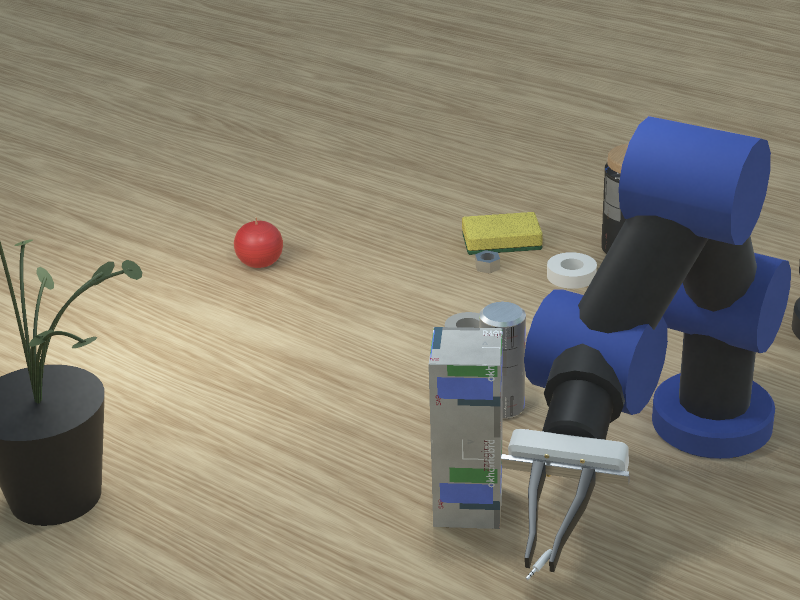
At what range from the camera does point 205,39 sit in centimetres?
280.4

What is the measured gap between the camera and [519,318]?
5.218ft

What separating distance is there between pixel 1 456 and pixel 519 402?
58.4 centimetres

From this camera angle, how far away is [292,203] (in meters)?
2.160

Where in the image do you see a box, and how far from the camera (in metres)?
(466,426), 1.417 metres

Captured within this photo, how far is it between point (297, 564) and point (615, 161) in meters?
0.760

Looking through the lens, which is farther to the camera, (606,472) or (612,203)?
(612,203)

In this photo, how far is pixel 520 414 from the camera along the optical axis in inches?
65.32

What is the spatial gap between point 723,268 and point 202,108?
1.308m

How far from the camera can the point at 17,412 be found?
1.473 metres

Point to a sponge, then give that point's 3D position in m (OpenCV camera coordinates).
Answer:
[502,233], at (0.145, -0.094, 1.994)

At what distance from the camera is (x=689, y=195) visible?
131.0cm

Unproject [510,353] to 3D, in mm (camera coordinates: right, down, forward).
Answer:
(126, 61, 1601)

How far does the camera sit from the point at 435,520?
1.483 m

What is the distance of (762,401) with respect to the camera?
160.4cm

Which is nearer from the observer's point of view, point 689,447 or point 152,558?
point 152,558

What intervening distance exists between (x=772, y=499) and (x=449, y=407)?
14.92 inches

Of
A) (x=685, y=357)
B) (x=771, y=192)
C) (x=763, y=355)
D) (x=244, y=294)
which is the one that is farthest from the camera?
(x=771, y=192)

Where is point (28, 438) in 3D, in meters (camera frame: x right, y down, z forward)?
(-0.378, 0.141, 1.432)
